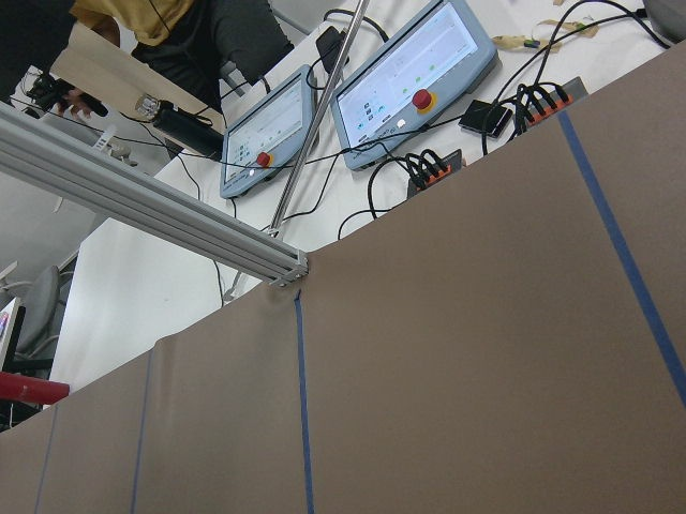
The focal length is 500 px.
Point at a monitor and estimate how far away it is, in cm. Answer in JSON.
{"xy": [442, 54], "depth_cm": 78.8}
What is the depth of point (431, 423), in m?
0.496
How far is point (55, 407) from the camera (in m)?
1.145
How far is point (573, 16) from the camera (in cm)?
67.7
